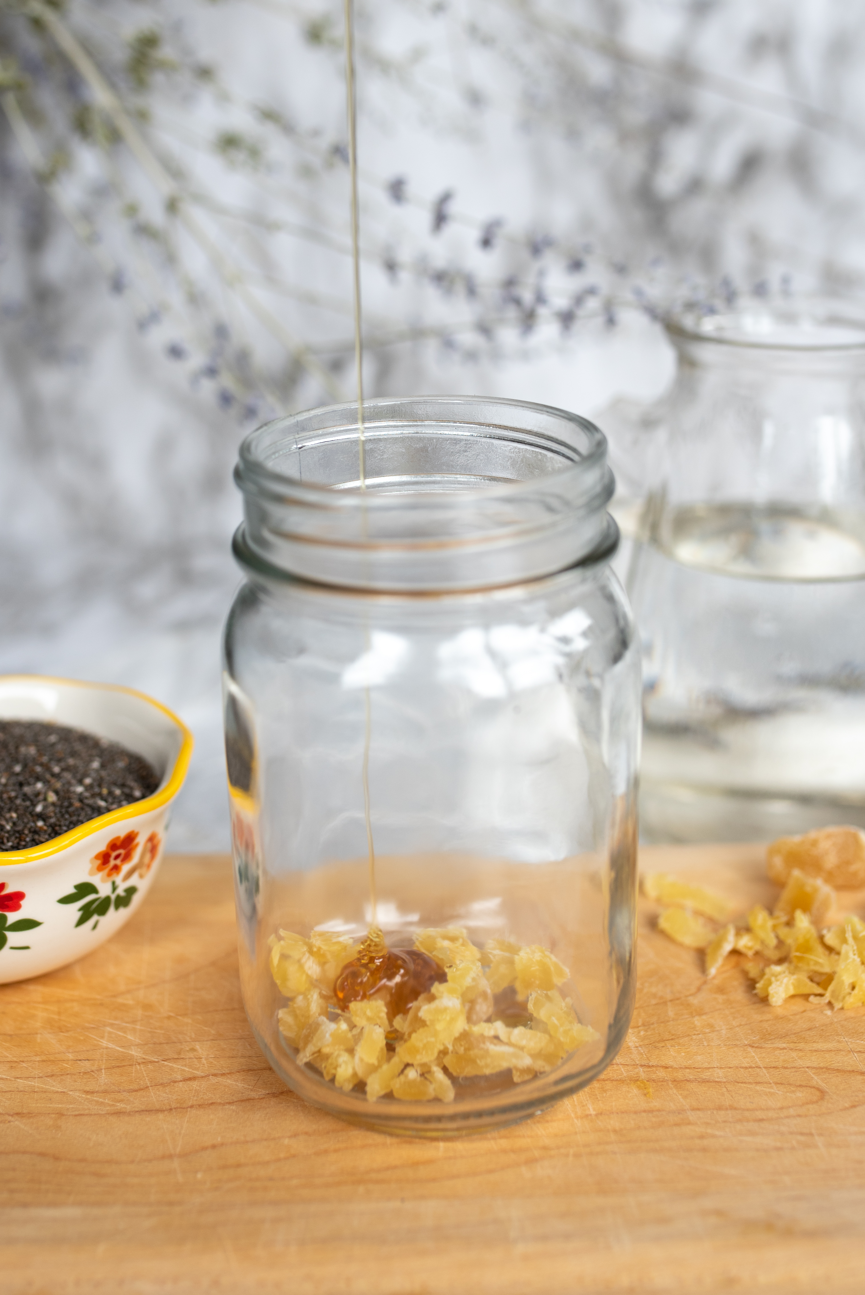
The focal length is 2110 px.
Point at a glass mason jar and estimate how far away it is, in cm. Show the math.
Location: (431, 759)
Endpoints: (421, 402), (442, 1132)
Apparent size = √((442 − 421)² + (1132 − 402)²) = 730 px
Physical size ≈ 14.1 cm
Distance = focal length × physical size / apparent size = 2110 × 14.1 / 730 = 40.8 cm
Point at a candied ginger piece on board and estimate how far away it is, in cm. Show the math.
Location: (684, 895)
Endpoints: (643, 880), (729, 912)
Apparent size = √((729 − 643)² + (912 − 880)²) = 92 px
Physical size ≈ 2.1 cm
Distance = focal length × physical size / apparent size = 2110 × 2.1 / 92 = 48.2 cm
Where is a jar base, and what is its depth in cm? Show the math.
Location: (450, 1114)
Endpoints: (291, 1091), (607, 1065)
Apparent size = √((607 − 291)² + (1091 − 1065)²) = 317 px
Physical size ≈ 5.9 cm
Distance = focal length × physical size / apparent size = 2110 × 5.9 / 317 = 39.3 cm
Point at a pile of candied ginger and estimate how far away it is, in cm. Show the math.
Location: (431, 1018)
Endpoints: (279, 1013), (597, 1034)
Apparent size = √((597 − 279)² + (1034 − 1013)²) = 319 px
Physical size ≈ 6.1 cm
Distance = focal length × physical size / apparent size = 2110 × 6.1 / 319 = 40.3 cm
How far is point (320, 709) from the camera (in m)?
0.403
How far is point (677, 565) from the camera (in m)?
0.523
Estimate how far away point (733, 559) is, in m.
0.526
